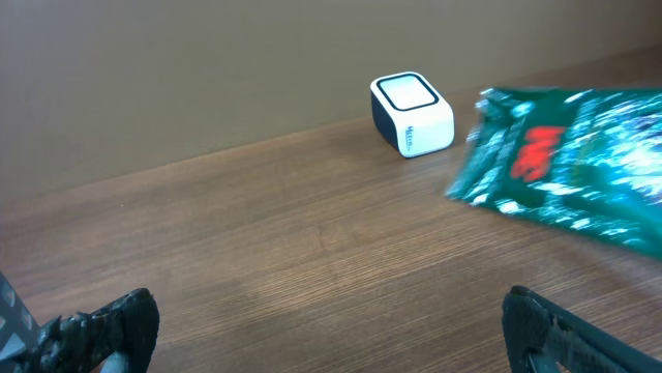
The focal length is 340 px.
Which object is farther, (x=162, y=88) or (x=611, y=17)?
(x=611, y=17)

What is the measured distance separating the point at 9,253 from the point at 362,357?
18.29 inches

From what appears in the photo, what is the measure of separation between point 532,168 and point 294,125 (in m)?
0.394

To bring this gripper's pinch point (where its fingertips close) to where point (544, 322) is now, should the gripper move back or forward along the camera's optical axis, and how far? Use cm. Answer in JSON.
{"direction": "back", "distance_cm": 1.9}

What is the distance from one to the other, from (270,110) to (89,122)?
0.916ft

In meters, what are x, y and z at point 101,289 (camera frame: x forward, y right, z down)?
(0.342, -0.237, 0.105)

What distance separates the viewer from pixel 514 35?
2.113 feet

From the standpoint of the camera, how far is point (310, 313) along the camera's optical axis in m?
0.282

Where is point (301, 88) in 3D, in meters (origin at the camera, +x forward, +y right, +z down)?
(0.580, -0.054, -0.171)

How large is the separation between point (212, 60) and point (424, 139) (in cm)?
34.5

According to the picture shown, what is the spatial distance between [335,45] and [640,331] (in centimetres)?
51.7

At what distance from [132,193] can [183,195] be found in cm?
9.5

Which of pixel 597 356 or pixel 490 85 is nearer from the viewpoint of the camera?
pixel 597 356

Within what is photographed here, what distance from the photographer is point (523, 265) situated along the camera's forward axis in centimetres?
29.2

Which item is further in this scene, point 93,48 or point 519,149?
point 93,48

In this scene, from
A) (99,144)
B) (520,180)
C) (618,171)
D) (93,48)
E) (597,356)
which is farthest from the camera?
(99,144)

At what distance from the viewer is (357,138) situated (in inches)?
21.92

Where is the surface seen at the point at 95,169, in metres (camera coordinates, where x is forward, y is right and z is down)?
(0.550, -0.392, -0.030)

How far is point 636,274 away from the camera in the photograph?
27.0cm

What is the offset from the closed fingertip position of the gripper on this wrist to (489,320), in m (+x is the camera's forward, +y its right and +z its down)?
(0.158, 0.120, 0.067)

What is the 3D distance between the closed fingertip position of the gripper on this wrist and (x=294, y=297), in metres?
0.215

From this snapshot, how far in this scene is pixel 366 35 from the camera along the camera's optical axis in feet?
1.865

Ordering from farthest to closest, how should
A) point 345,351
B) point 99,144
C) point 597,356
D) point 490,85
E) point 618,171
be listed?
point 490,85, point 99,144, point 618,171, point 345,351, point 597,356

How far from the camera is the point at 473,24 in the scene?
2.003ft

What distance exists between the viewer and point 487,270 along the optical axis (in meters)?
0.294

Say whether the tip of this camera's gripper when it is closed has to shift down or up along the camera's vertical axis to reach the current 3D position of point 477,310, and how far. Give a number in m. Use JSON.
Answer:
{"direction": "down", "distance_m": 0.063}

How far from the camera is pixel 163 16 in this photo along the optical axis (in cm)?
47.5
